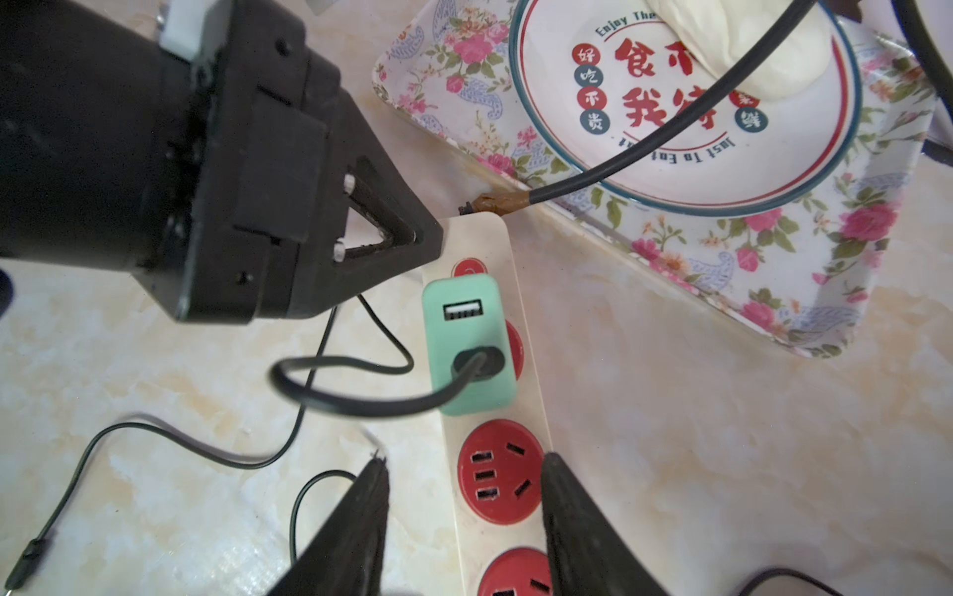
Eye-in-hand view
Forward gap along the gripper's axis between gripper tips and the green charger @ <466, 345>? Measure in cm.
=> 2.5 centimeters more.
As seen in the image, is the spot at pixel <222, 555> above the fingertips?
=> No.
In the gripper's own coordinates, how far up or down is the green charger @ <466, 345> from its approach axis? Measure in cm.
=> Shift 2.4 centimeters up.
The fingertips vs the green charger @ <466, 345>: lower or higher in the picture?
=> In the picture, the fingertips appear lower than the green charger @ <466, 345>.
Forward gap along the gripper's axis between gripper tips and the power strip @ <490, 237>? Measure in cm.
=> 10.1 centimeters more.
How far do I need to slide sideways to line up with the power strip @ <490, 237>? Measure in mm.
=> 12 millimeters right, roughly.
